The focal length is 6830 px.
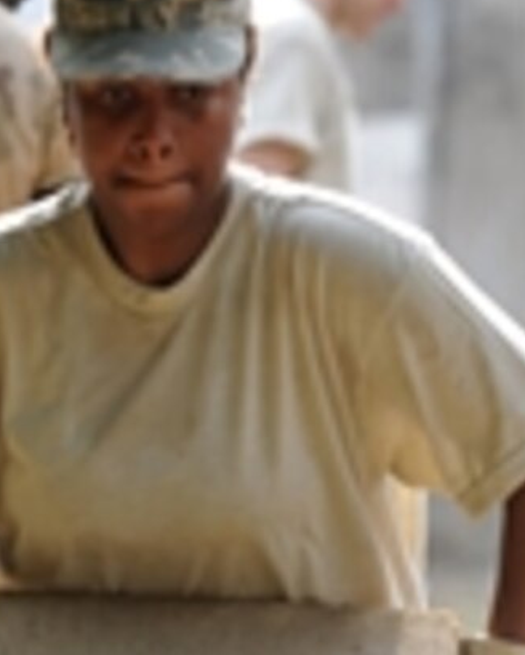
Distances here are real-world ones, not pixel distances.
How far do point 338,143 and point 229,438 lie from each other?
5405mm

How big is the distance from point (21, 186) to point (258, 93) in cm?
173

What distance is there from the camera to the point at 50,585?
7.74 metres

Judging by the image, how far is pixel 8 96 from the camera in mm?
10821

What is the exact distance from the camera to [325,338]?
749 cm

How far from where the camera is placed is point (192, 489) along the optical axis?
7.46 m

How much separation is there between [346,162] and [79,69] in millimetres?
5541

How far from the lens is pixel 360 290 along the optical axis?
293 inches

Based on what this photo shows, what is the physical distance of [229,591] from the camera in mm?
7614

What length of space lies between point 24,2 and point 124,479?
418 cm

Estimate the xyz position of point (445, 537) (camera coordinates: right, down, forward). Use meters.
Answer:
(0.80, 0.92, 29.86)

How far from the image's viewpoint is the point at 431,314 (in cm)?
743

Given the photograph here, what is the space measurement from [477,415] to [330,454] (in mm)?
175

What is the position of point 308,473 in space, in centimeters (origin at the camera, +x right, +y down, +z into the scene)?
(5, 16, 754)

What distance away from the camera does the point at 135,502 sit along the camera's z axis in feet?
24.6

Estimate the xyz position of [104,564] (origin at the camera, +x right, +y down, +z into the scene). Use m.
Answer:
(-0.18, 0.26, 7.63)

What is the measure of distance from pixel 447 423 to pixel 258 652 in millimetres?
432

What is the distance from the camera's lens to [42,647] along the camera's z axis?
24.0ft
